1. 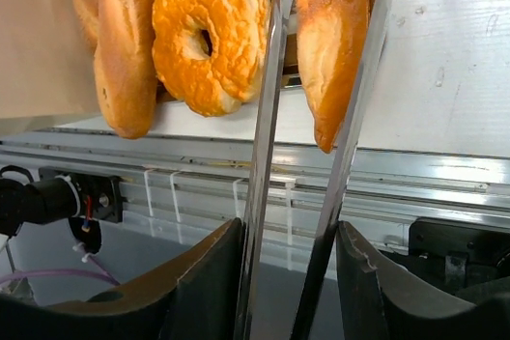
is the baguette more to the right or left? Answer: left
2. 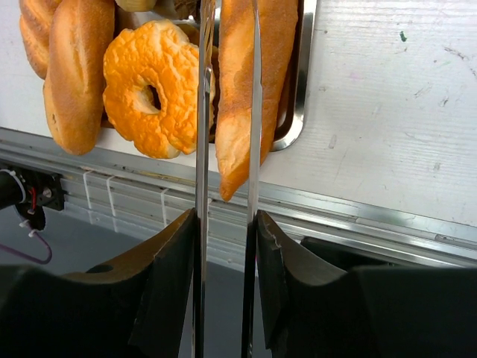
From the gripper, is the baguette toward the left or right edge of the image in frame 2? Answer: left
